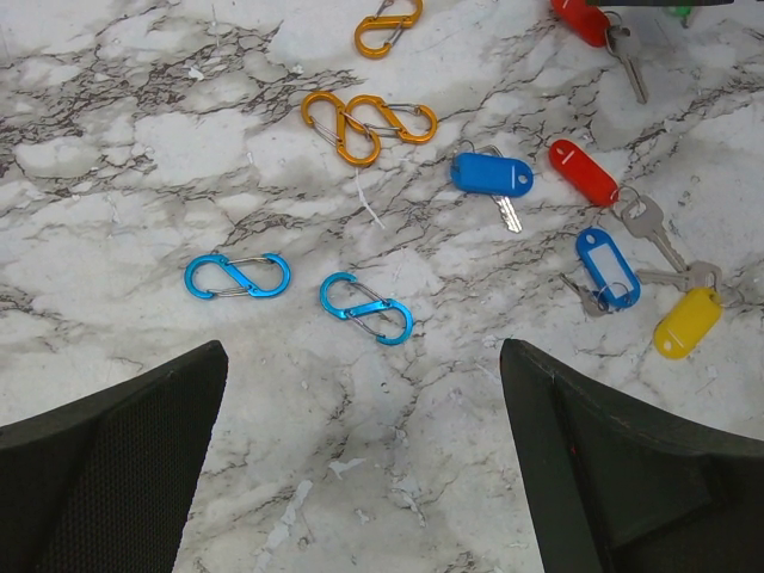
Is the silver key at column 646, row 226 further left than the gripper is? Yes or no?
no

would 190 millimetres of forward travel leave the gripper short of the blue tag at column 475, row 172
Yes or no?
no

Would you say the blue tag at column 475, row 172 is left or right of the gripper?
right

If the hand keeps moving straight where it points, how far until the fingertips are level with the silver key at column 646, row 226, in millimetres?
119 millimetres

